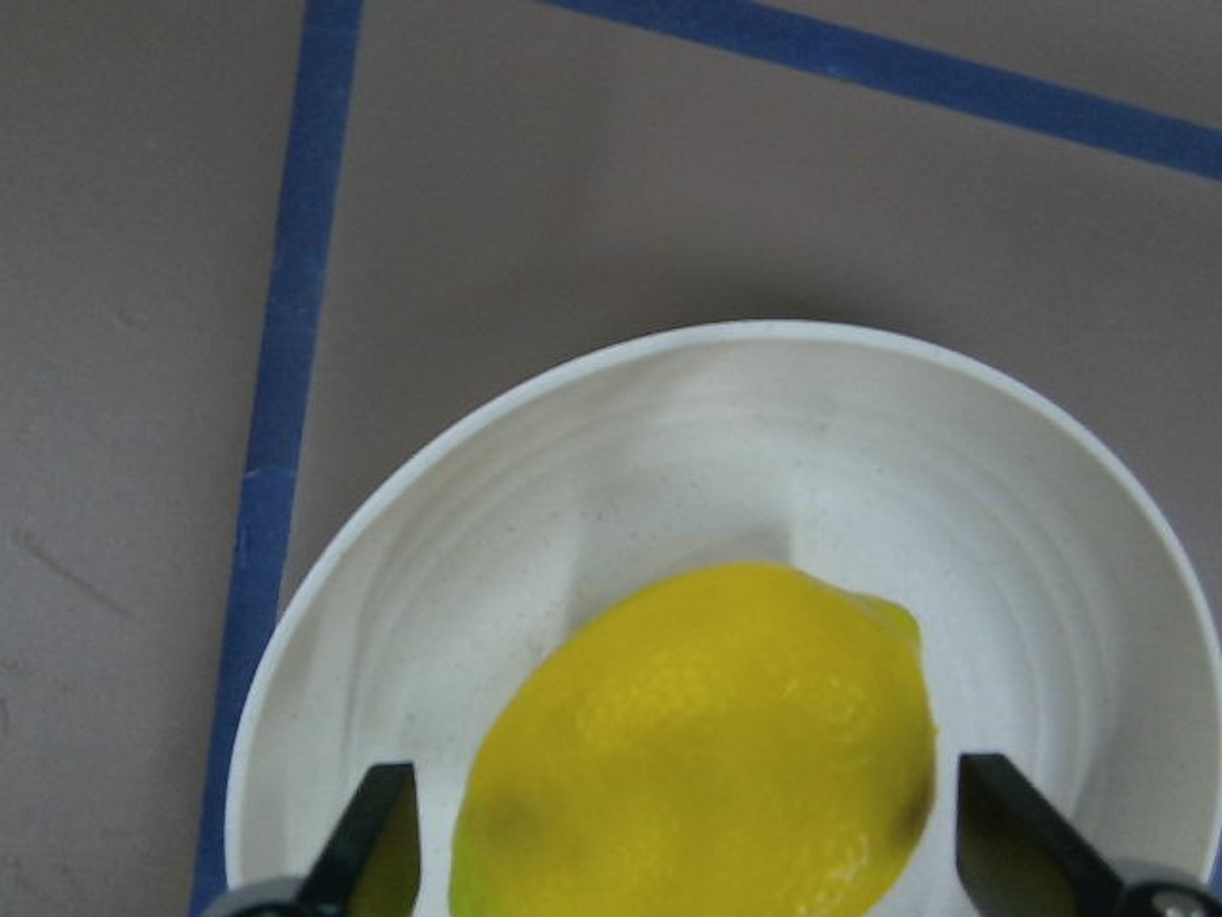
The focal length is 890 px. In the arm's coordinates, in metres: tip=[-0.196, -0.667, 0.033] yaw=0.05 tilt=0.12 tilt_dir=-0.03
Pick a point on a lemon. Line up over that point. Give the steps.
Lemon: pixel (718, 753)
Where the gripper would land: (680, 778)
Error right in the image ~ 0.005 m
Error up in the image ~ 0.007 m
Image right, in the arm's axes = (cos(yaw), sin(yaw)) = (cos(0.05), sin(0.05)) = (0.999, 0.050)
Image up, in the arm's axes = (-sin(yaw), cos(yaw)) = (-0.050, 0.999)
Move = error right * image right + error up * image up = 0.005 * (0.999, 0.050) + 0.007 * (-0.050, 0.999) = (0.005, 0.007) m
New position = tip + move = (-0.196, -0.667) + (0.005, 0.007) = (-0.191, -0.660) m
Distance to move = sqrt(0.005**2 + 0.007**2) = 0.009 m
Lined up already (within 0.02 m)? 0.009 < 0.02, so yes
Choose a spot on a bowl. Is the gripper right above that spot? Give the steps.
Bowl: pixel (881, 463)
Where the gripper would land: (680, 778)
Error right in the image ~ 0.047 m
Error up in the image ~ 0.053 m
Image right, in the arm's axes = (cos(yaw), sin(yaw)) = (cos(0.05), sin(0.05)) = (0.999, 0.050)
Image up, in the arm's axes = (-sin(yaw), cos(yaw)) = (-0.050, 0.999)
Move = error right * image right + error up * image up = 0.047 * (0.999, 0.050) + 0.053 * (-0.050, 0.999) = (0.044, 0.055) m
New position = tip + move = (-0.196, -0.667) + (0.044, 0.055) = (-0.152, -0.612) m
Distance to move = sqrt(0.044**2 + 0.055**2) = 0.070 m
Lined up (within 0.02 m)? 0.070 >= 0.02, so no
